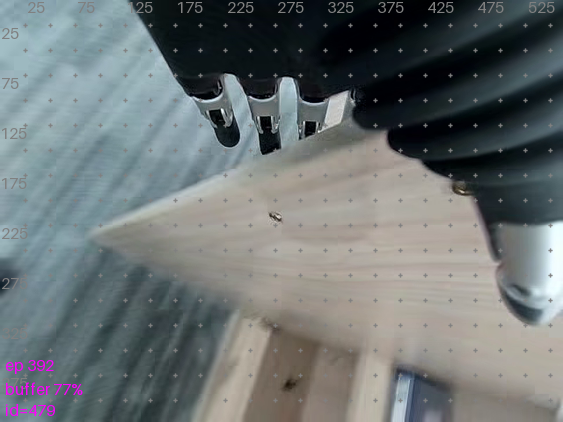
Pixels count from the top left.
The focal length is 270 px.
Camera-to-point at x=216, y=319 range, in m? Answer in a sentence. The camera is separated from the point at x=216, y=319 by 0.752 m.
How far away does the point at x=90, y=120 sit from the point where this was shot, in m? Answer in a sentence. From the lens, the point at x=90, y=120 is about 0.585 m away.
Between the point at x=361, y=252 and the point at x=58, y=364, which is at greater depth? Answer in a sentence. Measured from the camera, the farther of the point at x=361, y=252 and the point at x=58, y=364 is the point at x=58, y=364.
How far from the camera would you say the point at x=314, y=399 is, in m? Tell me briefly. The point at x=314, y=399 sits 0.644 m from the camera.
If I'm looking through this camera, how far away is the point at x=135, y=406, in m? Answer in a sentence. The distance from the camera to the point at x=135, y=406 comes out to 0.623 m.
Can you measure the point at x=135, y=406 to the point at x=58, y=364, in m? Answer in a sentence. Between the point at x=135, y=406 and the point at x=58, y=364, the distance is 0.192 m.
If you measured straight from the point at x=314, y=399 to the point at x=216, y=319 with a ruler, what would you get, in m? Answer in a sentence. The direct distance between the point at x=314, y=399 and the point at x=216, y=319 works out to 0.316 m.
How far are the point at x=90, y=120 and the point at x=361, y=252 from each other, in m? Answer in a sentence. The 3D distance between the point at x=90, y=120 and the point at x=361, y=252 comes to 0.662 m.
